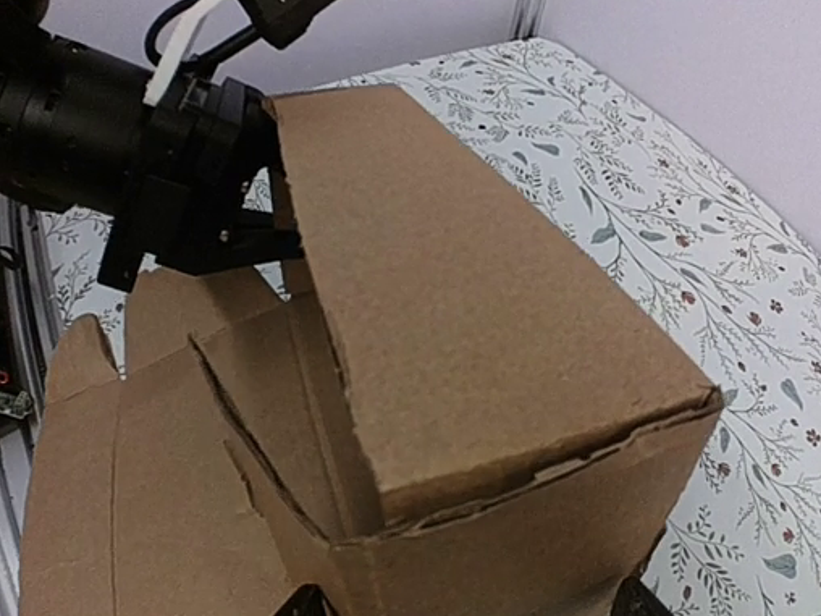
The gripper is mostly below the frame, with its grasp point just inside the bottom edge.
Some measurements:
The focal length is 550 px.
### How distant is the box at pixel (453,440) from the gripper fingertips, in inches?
around 2.0 in

